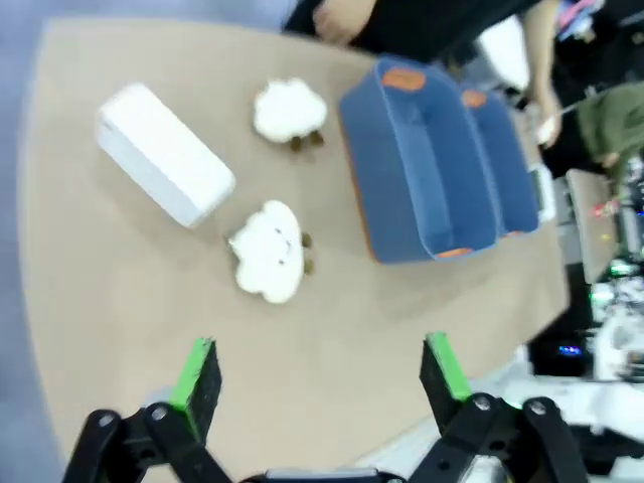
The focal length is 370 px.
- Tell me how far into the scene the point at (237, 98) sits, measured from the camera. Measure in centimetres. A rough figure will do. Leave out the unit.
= 41
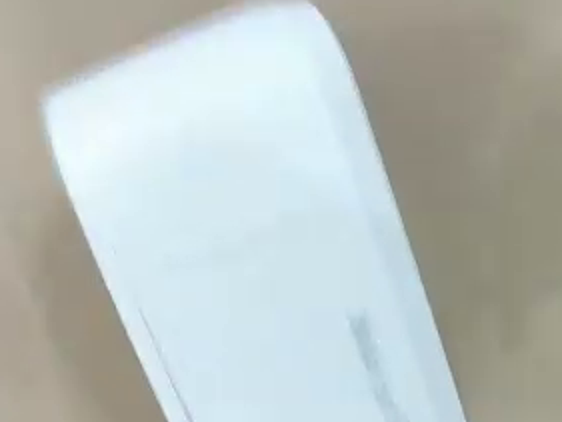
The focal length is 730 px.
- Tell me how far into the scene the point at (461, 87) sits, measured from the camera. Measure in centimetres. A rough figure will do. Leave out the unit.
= 19
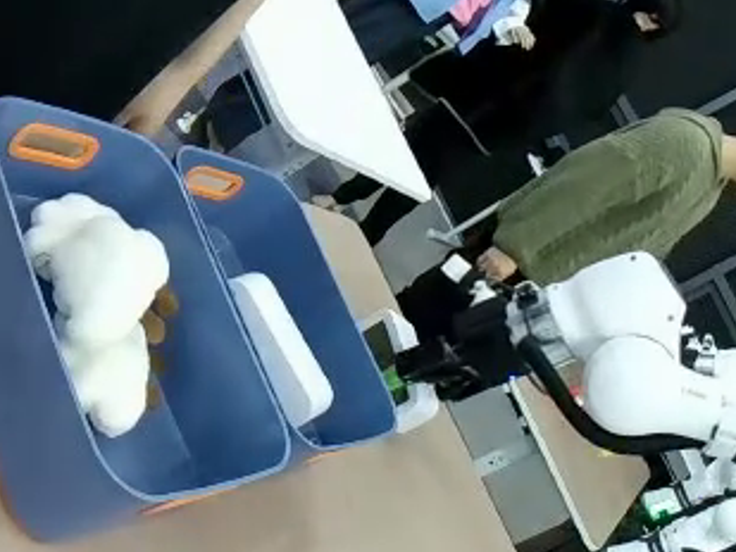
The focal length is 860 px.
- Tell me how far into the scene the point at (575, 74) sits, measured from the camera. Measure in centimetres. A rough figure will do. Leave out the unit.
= 322
